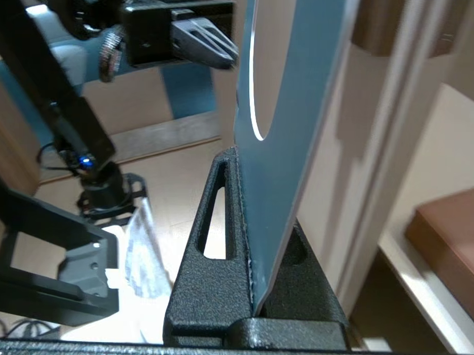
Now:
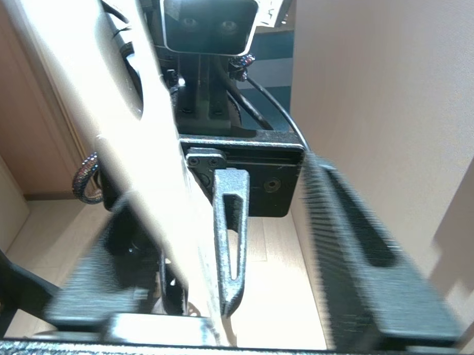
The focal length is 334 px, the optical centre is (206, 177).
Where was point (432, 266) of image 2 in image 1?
[338, 158]
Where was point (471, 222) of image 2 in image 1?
[352, 112]
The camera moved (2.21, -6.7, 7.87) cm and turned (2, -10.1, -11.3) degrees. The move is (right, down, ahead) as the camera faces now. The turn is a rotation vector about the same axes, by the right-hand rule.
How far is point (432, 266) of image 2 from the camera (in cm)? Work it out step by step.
Same point in image 1: (338, 158)
Lens distortion: small
Corrected for the turn = (338, 158) rotated by (-2, 10.1, 11.3) degrees = (412, 203)
Disparity in y = 203 - 266 = -63 px
Pixels from centre = 203 - 177 = 26 px
Depth = (focal length × move down - pixels from centre × move ahead) / disparity = (334 × (-6.7) - 26 × 7.87) / (-63) = (-2237.8 - 204.62) / (-63) = -2442.42 / (-63) = 38.8 cm
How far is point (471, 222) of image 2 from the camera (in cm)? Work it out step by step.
Same point in image 1: (352, 112)
Lens distortion: small
Corrected for the turn = (352, 112) rotated by (-2, 10.1, 11.3) degrees = (438, 157)
Disparity in y = 157 - 222 = -65 px
Pixels from centre = 157 - 177 = -20 px
Depth = (focal length × move down - pixels from centre × move ahead) / disparity = (334 × (-6.7) - (-20) × 7.87) / (-65) = (-2237.8 - (-157.4)) / (-65) = -2080.4 / (-65) = 32.0 cm
